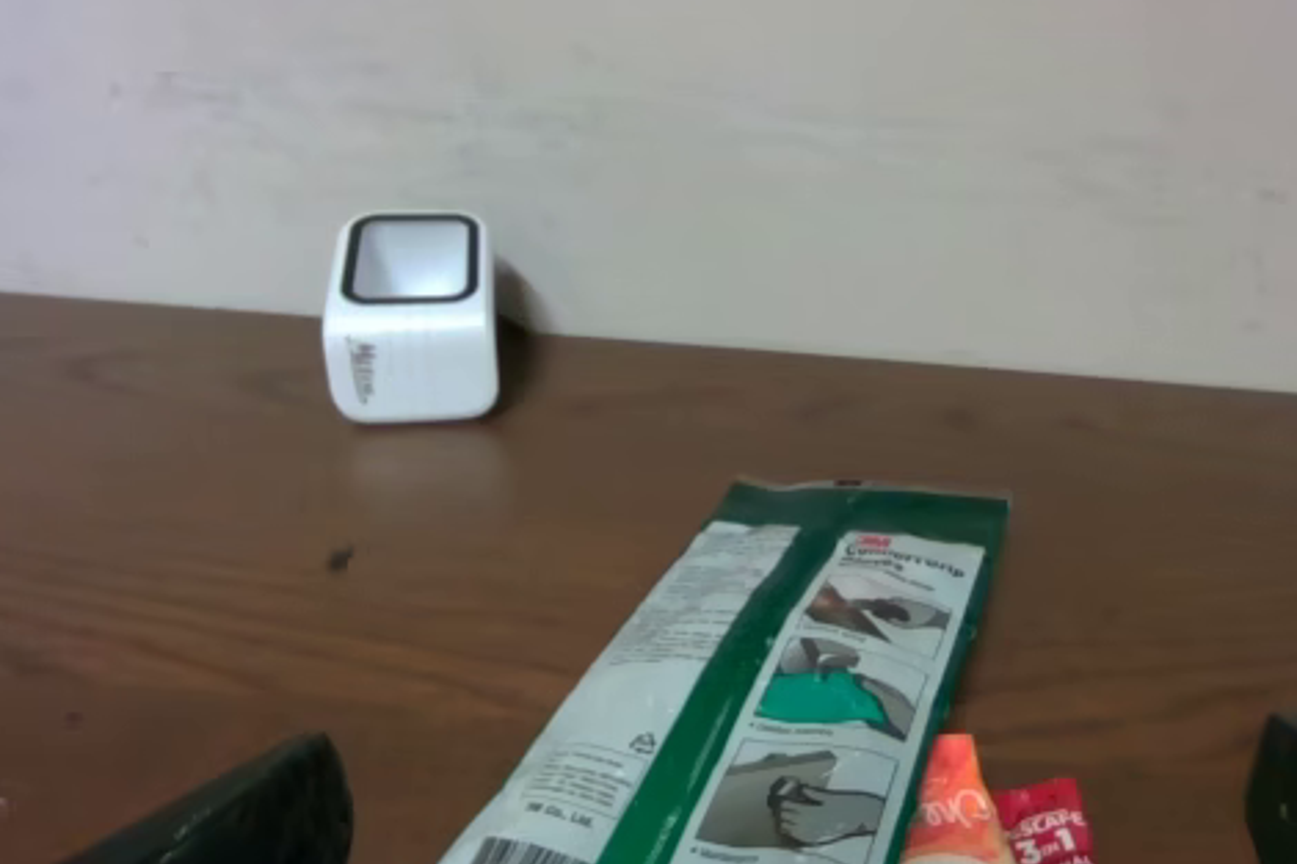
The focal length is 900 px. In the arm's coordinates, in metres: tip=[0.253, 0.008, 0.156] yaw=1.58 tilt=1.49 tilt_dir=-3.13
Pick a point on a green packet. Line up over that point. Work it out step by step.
Green packet: at (674, 851)
Where the gripper would land: below the image
Offset right in the image ≈ -0.025 m
Offset up in the image ≈ 0.103 m
Image right, in the arm's axes = (cos(yaw), sin(yaw)) = (cos(1.58), sin(1.58)) = (-0.009, 1.000)
Image up, in the arm's axes = (-sin(yaw), cos(yaw)) = (-1.000, -0.009)
Move = offset right × image right + offset up × image up = -0.025 × (-0.009, 1.000) + 0.103 × (-1.000, -0.009) = (-0.103, -0.026) m
Target = tip + move = (0.253, 0.008) + (-0.103, -0.026) = (0.150, -0.018) m
Length of the move = √((-0.103)² + (-0.026)²) = 0.106 m
Lined up already (within 0.02 m)? 0.106 ≥ 0.02, so no
